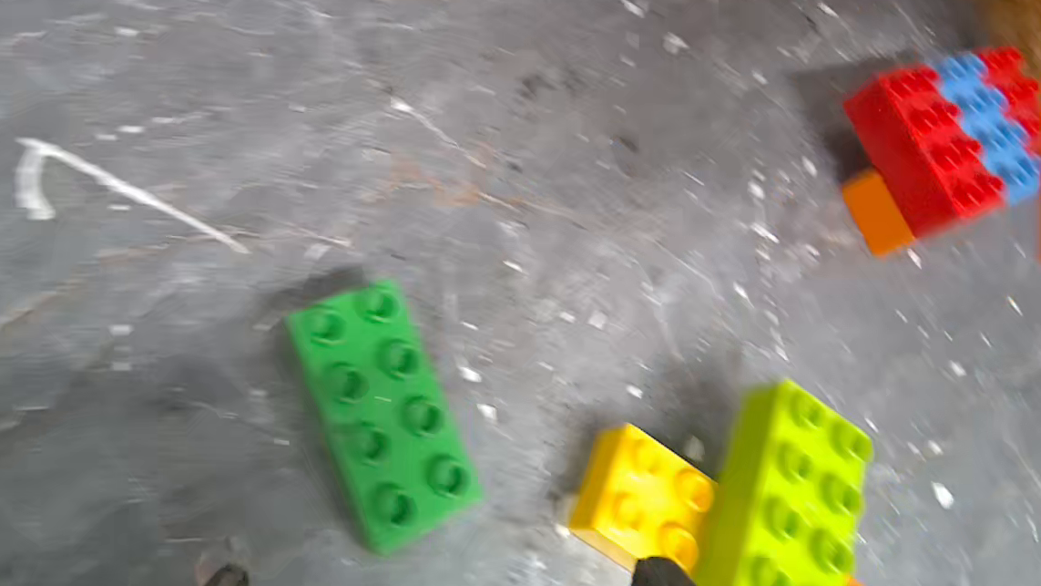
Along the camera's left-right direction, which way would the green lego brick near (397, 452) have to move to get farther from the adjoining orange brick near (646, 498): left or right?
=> Left
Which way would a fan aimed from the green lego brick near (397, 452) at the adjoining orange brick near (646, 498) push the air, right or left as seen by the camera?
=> Right
